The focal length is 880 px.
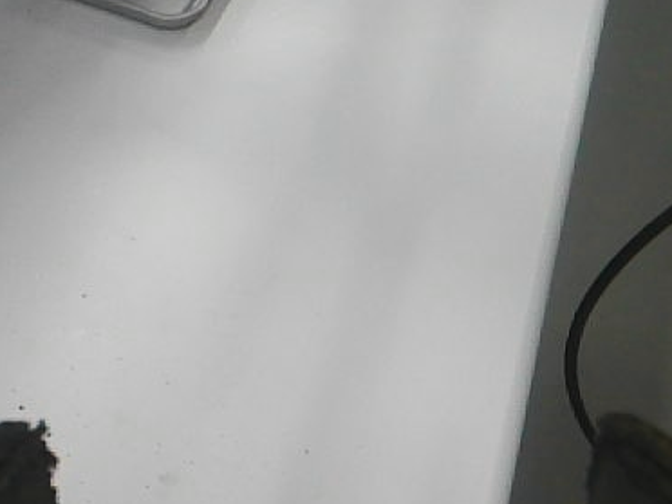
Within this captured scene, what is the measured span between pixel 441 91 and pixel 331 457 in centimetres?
18.9

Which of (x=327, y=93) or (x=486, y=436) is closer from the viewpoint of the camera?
(x=486, y=436)

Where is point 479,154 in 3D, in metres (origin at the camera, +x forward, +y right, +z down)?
(0.394, 0.063, -0.043)

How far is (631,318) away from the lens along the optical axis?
126.8 cm

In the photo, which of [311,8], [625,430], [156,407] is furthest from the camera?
[311,8]

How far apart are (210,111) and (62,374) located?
13.8 cm

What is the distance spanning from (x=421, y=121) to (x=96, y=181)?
0.145 m

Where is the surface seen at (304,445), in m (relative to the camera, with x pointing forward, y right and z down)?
(0.305, -0.011, 0.067)

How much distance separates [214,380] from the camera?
0.314 metres

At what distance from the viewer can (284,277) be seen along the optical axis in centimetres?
34.3

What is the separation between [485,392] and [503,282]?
0.166 ft

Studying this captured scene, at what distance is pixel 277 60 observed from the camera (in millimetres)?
411

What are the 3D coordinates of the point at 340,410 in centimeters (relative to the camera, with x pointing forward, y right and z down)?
(31.4, 0.2, 5.7)

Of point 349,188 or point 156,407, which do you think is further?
point 349,188

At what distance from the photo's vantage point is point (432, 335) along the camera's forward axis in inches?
13.28

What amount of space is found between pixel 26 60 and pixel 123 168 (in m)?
0.075

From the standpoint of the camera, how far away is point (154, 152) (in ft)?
1.215

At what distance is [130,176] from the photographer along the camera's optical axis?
1.185 ft

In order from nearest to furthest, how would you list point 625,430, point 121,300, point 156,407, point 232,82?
1. point 625,430
2. point 156,407
3. point 121,300
4. point 232,82

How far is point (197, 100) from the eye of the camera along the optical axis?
390mm

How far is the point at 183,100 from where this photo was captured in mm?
389

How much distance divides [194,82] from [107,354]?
0.141 m

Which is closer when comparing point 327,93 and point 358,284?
point 358,284
